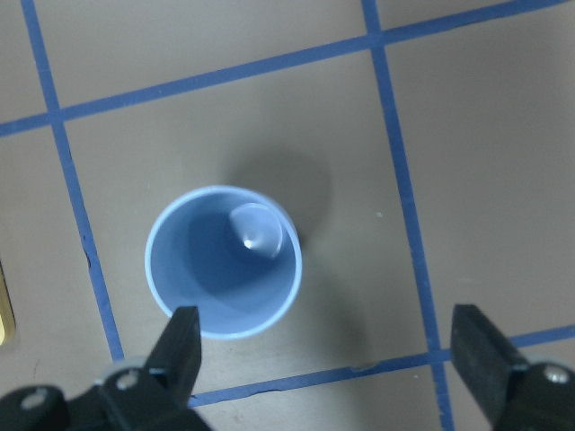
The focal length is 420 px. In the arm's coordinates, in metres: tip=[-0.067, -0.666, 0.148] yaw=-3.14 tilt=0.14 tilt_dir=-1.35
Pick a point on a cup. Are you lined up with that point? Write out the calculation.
Cup: at (225, 251)
Going straight down, the gripper lands at: (321, 251)
Offset right in the image ≈ -0.070 m
Offset up in the image ≈ 0.001 m
Image right, in the arm's axes = (cos(yaw), sin(yaw)) = (cos(-3.14), sin(-3.14)) = (-1.000, -0.002)
Image up, in the arm's axes = (-sin(yaw), cos(yaw)) = (0.002, -1.000)
Move = offset right × image right + offset up × image up = -0.070 × (-1.000, -0.002) + 0.001 × (0.002, -1.000) = (0.070, -0.001) m
New position = tip + move = (-0.067, -0.666) + (0.070, -0.001) = (0.003, -0.667) m
Length of the move = √(0.070² + (-0.001)²) = 0.070 m
Lined up (within 0.02 m)? 0.070 ≥ 0.02, so no
